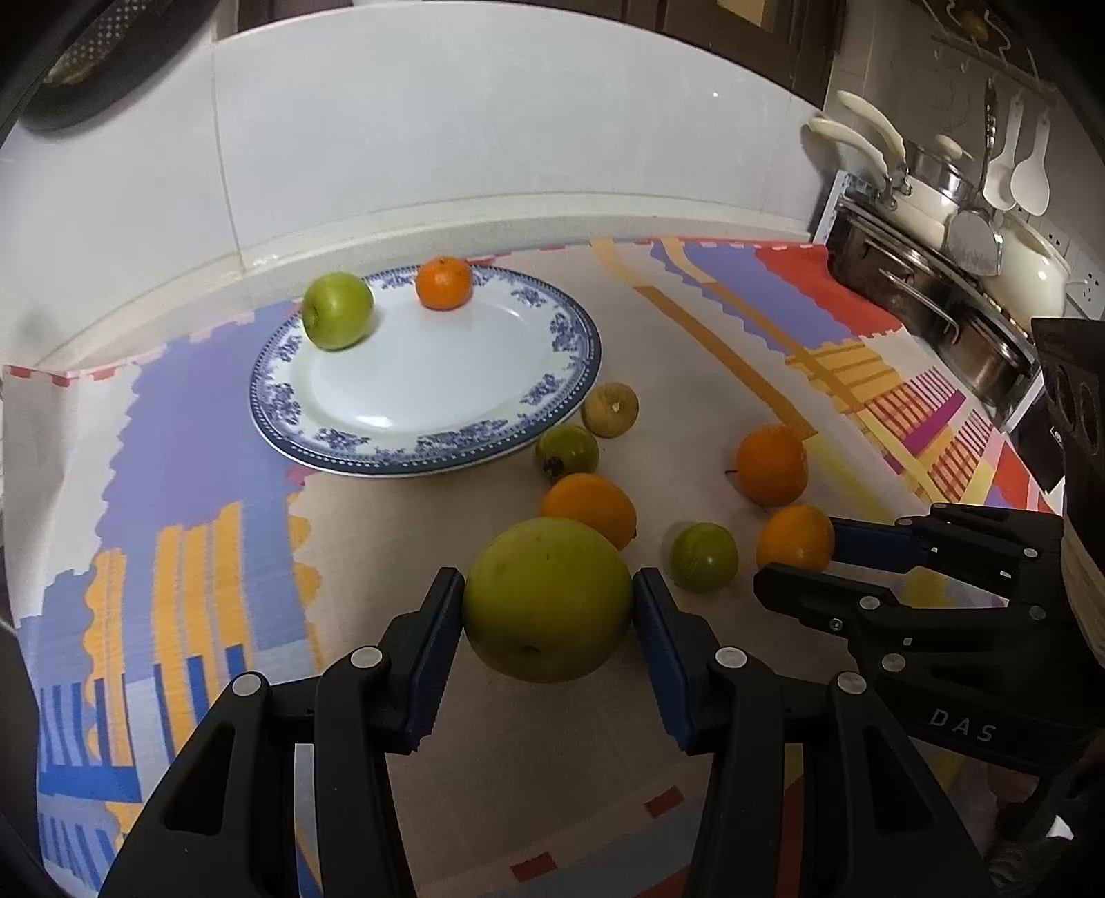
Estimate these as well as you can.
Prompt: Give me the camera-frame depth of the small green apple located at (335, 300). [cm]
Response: The depth is 22.0 centimeters.

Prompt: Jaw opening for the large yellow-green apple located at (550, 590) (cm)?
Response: 4.6 centimeters wide.

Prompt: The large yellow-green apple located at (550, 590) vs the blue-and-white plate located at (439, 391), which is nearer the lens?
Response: The large yellow-green apple, by the look of it.

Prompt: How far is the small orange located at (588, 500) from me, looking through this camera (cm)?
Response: 15.8 centimeters, roughly.

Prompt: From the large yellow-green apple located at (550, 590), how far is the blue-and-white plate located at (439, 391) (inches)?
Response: The distance is about 6.2 inches.

